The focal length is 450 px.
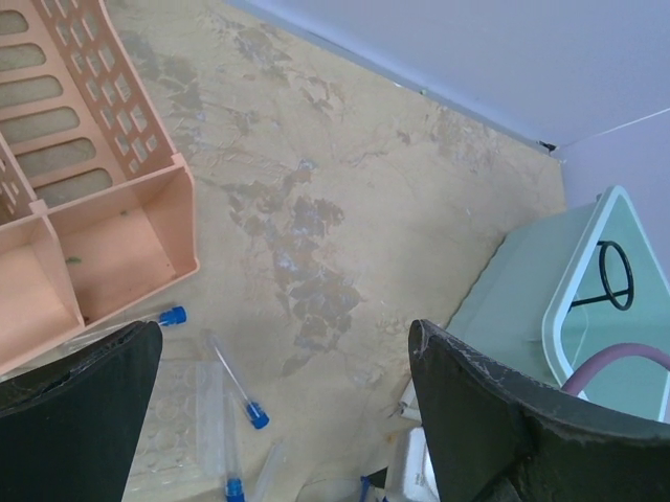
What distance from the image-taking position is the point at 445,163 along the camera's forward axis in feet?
1.92

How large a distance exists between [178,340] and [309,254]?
0.14 m

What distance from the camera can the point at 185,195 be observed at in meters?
0.27

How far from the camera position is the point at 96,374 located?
0.10 m

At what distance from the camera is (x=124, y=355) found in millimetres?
114

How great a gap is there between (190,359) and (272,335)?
75 mm

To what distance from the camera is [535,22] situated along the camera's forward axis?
50.9 centimetres

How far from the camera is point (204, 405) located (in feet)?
1.08

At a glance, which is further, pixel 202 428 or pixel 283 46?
pixel 283 46

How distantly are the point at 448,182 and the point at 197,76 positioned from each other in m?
0.34

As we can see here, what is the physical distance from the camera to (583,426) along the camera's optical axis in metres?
0.07

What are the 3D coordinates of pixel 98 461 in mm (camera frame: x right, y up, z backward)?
(-55, -49, -100)

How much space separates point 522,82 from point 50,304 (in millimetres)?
620

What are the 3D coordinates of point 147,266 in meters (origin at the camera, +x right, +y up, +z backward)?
(-0.137, -0.011, -0.318)

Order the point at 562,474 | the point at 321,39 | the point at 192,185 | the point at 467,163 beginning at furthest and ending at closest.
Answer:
the point at 467,163 > the point at 321,39 > the point at 192,185 > the point at 562,474

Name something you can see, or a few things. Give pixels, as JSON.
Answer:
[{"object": "clear tube rack", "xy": [180, 418]}]

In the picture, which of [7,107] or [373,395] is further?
[373,395]

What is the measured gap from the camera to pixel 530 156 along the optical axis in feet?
2.43
